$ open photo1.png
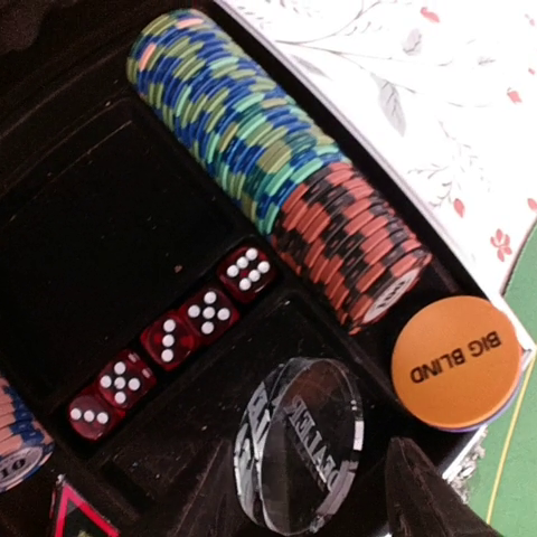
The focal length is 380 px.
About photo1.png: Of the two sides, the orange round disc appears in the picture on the right.
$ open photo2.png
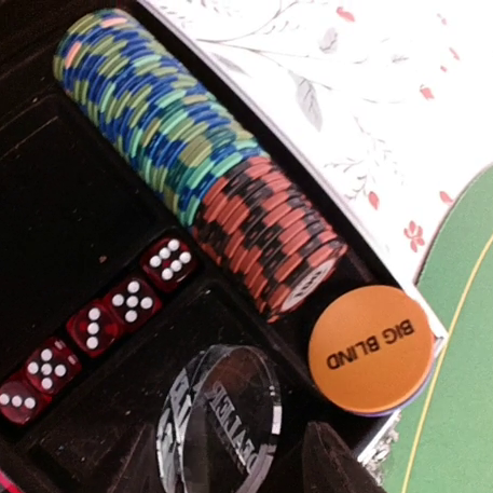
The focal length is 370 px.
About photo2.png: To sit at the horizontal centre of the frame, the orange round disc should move left.
